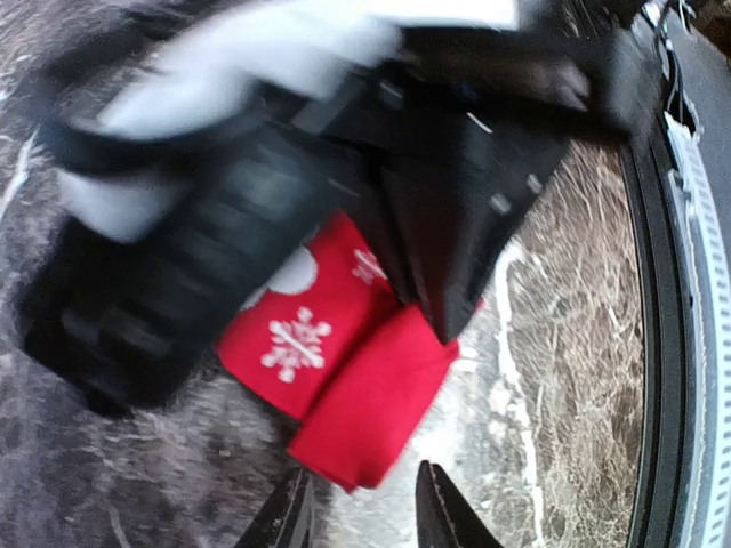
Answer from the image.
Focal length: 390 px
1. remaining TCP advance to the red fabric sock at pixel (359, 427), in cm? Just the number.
2.4
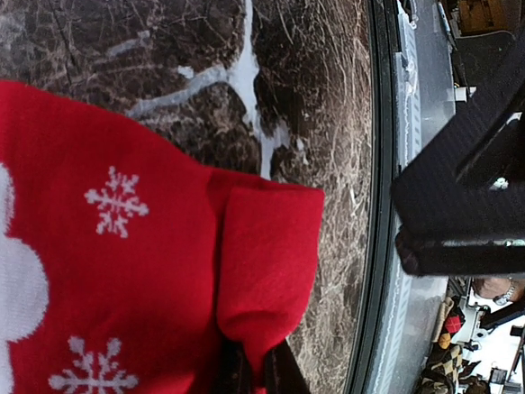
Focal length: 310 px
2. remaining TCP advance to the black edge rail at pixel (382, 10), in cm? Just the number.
18.4
